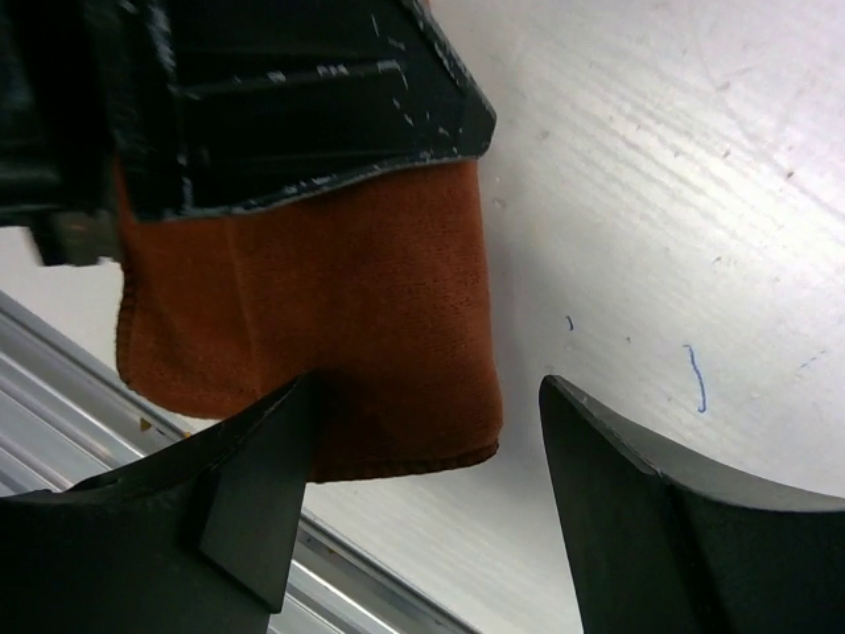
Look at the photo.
Input: What's the left-right separation from the fingertips to the rust-brown towel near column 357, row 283?
Output: Left 0.019 m.
